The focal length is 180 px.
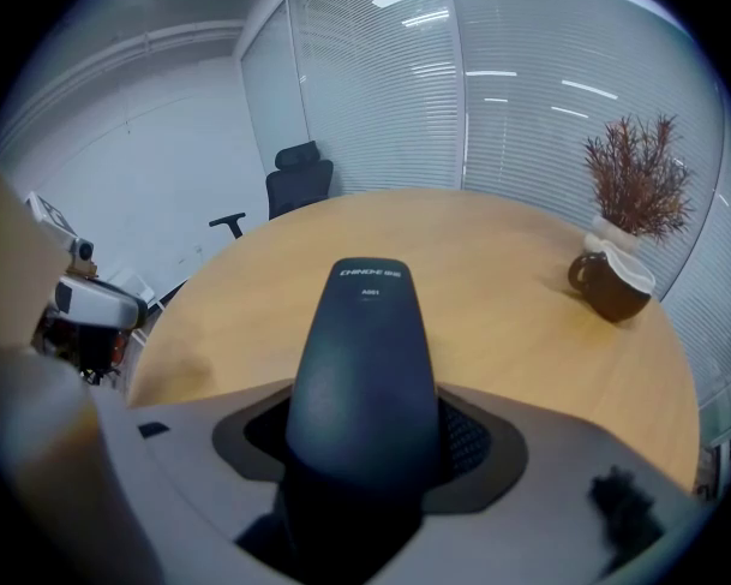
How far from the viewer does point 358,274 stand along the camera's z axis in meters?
0.110

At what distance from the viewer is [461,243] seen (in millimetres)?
268

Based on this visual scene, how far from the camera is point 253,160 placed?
1.602 m

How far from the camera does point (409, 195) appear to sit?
547 mm

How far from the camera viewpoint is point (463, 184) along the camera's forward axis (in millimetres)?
664

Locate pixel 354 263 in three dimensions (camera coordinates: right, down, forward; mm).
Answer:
(-7, -19, 115)

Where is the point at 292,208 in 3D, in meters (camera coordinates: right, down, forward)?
(-0.490, -0.559, 1.094)

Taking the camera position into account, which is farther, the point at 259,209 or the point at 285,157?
the point at 259,209

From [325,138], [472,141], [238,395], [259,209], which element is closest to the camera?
[238,395]

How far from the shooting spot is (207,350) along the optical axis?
161 millimetres

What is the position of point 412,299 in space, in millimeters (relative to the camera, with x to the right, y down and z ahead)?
(27, 4, 101)

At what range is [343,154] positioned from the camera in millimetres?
960

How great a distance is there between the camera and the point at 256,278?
25.8 cm

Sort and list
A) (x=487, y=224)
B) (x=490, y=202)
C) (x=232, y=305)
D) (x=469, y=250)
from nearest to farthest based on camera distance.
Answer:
(x=232, y=305) < (x=469, y=250) < (x=487, y=224) < (x=490, y=202)

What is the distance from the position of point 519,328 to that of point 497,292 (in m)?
0.052

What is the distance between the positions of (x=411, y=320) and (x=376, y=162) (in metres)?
1.066

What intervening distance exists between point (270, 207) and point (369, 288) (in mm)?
1349

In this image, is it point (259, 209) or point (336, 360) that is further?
point (259, 209)

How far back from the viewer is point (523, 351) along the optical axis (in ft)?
0.402

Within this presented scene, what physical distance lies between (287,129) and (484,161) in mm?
1493

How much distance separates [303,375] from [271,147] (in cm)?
214.4

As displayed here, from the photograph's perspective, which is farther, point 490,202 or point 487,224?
point 490,202

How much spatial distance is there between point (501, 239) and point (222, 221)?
3.695 feet
